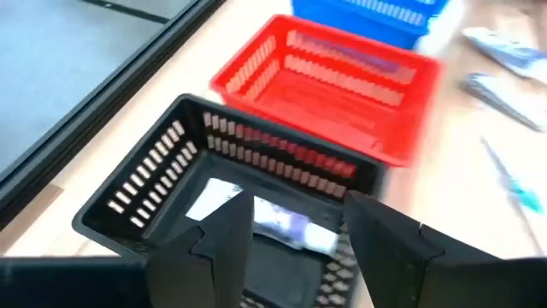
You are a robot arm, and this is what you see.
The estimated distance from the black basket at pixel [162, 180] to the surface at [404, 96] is 21.2 cm.
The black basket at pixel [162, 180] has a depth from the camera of 20.2 cm.
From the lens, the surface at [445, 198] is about 21.7 cm away.
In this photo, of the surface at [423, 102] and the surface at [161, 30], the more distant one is the surface at [161, 30].
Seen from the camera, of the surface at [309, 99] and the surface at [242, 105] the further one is the surface at [309, 99].
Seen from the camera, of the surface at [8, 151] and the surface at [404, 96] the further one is the surface at [8, 151].
